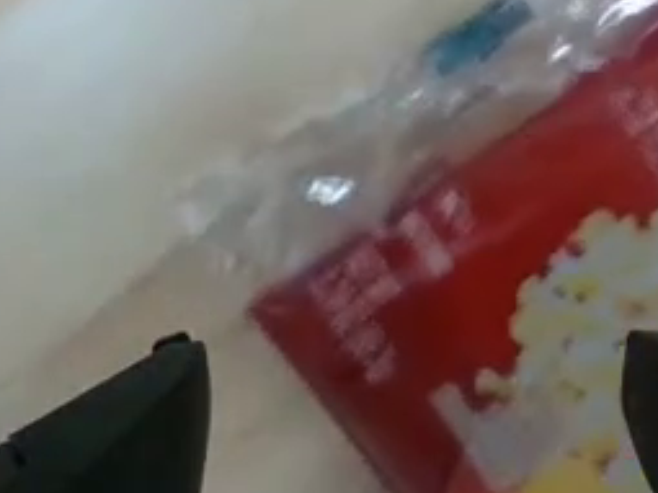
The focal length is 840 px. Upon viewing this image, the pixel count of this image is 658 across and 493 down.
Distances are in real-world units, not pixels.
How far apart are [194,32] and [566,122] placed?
67 millimetres

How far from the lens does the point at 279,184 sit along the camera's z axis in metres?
0.144

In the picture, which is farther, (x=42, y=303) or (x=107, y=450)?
(x=42, y=303)

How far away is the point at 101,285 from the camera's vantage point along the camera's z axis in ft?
0.502

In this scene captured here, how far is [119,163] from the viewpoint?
0.151 m

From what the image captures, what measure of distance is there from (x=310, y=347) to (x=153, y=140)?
4.8 cm

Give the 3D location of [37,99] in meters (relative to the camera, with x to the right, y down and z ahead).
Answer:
(-0.052, -0.026, 0.148)

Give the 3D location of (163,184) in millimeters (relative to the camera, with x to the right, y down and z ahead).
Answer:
(-30, -11, 151)

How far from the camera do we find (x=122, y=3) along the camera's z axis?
0.488ft

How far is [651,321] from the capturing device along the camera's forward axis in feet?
0.457

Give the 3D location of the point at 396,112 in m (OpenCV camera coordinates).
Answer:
(0.012, -0.024, 0.146)

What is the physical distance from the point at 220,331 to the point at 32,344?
1.35 inches

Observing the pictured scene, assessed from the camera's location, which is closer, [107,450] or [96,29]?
[107,450]

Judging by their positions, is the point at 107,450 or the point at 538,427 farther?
the point at 538,427

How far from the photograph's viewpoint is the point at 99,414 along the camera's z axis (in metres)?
0.081

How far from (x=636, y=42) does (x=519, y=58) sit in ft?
0.064

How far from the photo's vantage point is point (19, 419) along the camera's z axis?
0.149m

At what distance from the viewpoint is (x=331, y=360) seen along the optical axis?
0.452 ft

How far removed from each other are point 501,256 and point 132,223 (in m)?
0.066

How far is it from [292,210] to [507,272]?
0.038 meters

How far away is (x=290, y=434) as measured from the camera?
0.152 meters
